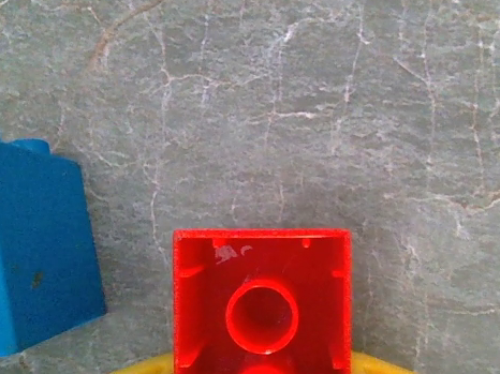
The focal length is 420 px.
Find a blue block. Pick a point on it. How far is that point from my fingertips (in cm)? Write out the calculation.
Where the fingertips would meet: at (270, 373), depth ≈ 9.3 cm
Blue block: at (10, 268), depth ≈ 7.3 cm
Forward = object depth − fingertip depth = 7.3 − 9.3 = -2.0 cm
Right of the fingertips ≈ -4.6 cm
Down from the fingertips ≈ -2.6 cm
Distance = √(forward² + right² + down²) = √((-2.0)² + (-4.6)² + (-2.6)²) = 5.6 cm
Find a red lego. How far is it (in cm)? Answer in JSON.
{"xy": [262, 299], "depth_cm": 8.1}
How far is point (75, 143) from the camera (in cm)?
10.3
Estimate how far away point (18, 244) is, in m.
0.076
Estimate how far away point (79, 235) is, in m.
0.096
